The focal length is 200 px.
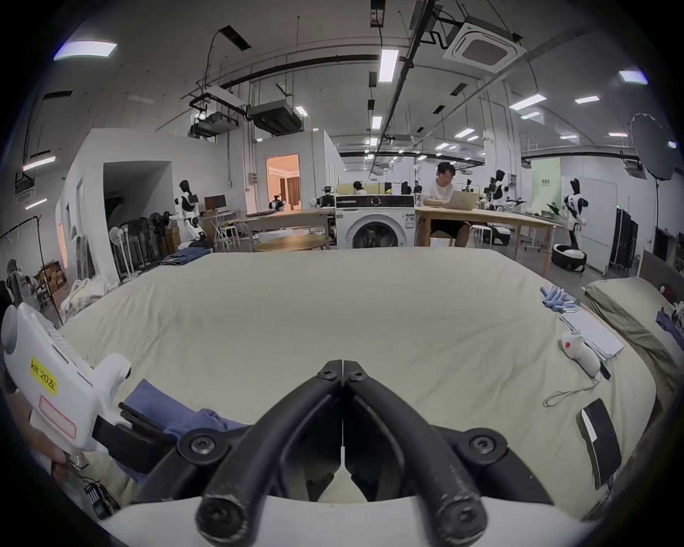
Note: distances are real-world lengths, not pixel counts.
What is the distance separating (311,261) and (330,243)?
977mm

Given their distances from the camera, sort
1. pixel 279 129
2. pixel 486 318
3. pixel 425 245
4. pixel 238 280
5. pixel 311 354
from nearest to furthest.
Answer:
pixel 311 354
pixel 486 318
pixel 238 280
pixel 425 245
pixel 279 129

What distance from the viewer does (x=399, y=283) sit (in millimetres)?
598

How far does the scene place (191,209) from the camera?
3.015 m

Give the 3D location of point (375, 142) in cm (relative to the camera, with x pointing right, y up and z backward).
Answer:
(139.2, 545.0, -725.0)

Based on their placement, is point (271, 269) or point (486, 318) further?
point (271, 269)

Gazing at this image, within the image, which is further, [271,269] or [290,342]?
[271,269]

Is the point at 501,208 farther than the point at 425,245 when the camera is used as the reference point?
Yes

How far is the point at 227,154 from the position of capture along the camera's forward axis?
4.888 m

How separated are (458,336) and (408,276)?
321 millimetres

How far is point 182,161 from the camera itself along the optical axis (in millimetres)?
3514

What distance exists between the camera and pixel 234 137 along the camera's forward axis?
471.8cm

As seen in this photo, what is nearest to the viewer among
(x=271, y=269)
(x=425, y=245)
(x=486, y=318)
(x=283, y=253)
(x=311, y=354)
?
(x=311, y=354)

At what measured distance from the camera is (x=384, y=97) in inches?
228.91

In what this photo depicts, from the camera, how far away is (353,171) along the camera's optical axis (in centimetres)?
748.6

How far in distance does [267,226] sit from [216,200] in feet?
14.513

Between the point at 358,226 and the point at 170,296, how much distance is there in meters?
1.235

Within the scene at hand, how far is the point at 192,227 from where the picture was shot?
306.2 centimetres

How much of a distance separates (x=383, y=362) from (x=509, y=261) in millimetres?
903

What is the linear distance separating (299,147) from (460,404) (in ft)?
22.497

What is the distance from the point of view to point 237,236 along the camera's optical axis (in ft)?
13.461

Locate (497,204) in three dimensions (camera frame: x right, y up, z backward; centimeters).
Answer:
(315.4, 140.9, -316.0)

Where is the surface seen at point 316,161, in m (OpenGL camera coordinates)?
(-0.801, 3.480, -5.663)
